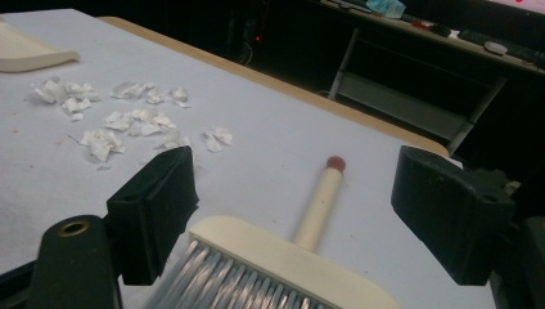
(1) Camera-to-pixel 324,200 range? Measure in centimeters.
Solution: 27.6 centimetres
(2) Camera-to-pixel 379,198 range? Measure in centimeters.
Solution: 31.1 centimetres
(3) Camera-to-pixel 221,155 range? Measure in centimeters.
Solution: 31.1 centimetres
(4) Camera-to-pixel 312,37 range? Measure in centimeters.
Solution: 170.0 centimetres
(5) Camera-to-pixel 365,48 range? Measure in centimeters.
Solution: 153.2 centimetres
